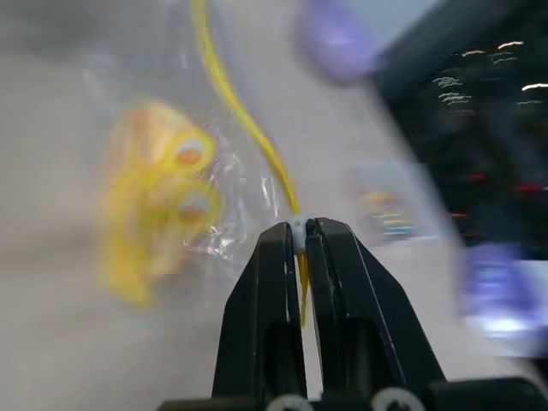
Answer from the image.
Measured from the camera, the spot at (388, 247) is 38.8 cm away.
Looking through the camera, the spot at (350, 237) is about 8.0 cm away.
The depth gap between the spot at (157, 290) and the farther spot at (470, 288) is 21.8 cm.
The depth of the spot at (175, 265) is 21.2 cm.
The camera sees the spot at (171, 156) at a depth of 24.4 cm.
